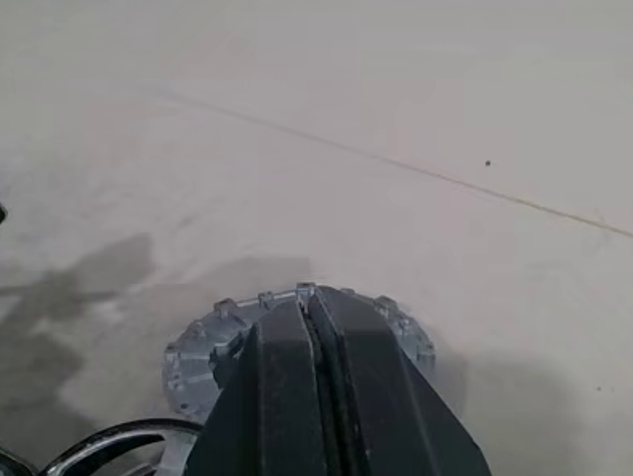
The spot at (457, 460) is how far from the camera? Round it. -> 0.06 m
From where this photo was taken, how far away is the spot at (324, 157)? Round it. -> 0.33 m
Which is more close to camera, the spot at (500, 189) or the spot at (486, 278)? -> the spot at (486, 278)
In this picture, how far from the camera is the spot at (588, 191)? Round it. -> 0.28 m
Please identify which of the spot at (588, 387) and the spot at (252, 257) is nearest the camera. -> the spot at (588, 387)
